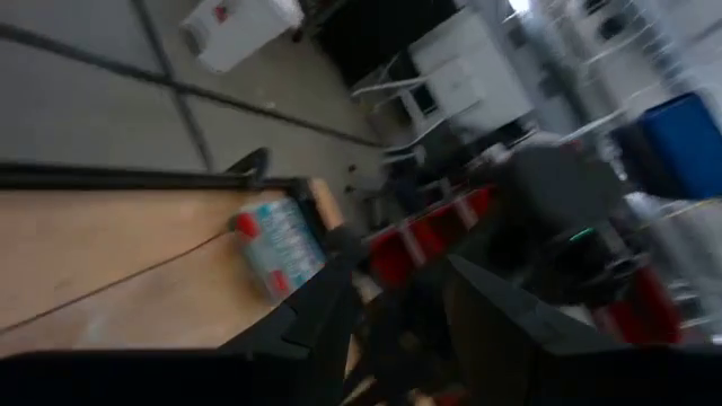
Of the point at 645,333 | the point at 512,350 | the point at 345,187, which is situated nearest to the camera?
the point at 512,350

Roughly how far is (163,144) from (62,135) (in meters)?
0.391

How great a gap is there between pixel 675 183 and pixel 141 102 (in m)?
2.302

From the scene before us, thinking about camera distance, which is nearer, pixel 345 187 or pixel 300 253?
pixel 300 253

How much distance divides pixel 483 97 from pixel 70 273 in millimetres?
4780

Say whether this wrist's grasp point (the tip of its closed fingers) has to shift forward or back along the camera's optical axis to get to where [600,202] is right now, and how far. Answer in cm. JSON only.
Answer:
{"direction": "forward", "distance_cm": 11.5}

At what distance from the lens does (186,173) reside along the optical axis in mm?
472

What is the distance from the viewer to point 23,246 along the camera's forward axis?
0.298 meters

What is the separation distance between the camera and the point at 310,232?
67.9 cm

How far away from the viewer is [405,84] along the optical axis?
477.1cm

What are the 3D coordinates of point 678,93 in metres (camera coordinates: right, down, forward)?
(2.649, -0.951, 3.034)

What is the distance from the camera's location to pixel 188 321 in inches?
15.53

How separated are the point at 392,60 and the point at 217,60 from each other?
287.3cm

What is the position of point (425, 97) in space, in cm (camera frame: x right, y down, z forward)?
(81.8, -142.0, 476.6)

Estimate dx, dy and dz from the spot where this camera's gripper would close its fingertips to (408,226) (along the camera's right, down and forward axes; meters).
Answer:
(0.237, 0.088, 1.871)

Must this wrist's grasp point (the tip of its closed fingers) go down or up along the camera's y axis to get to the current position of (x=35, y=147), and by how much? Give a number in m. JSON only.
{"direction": "up", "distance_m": 0.196}

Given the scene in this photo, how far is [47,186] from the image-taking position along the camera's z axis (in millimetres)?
333

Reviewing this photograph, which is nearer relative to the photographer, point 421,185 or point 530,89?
point 421,185

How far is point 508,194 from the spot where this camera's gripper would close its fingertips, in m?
0.149

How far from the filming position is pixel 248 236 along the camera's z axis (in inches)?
19.53

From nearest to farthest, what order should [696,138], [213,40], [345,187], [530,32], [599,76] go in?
[696,138] < [213,40] < [345,187] < [599,76] < [530,32]

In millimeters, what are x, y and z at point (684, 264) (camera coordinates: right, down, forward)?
(3020, 548, 3398)

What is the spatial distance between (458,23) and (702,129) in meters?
3.644

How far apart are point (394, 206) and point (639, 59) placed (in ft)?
8.653

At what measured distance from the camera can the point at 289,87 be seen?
3.072 m

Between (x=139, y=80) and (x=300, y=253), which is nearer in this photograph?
(x=300, y=253)

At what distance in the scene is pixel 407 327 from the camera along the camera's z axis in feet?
0.772
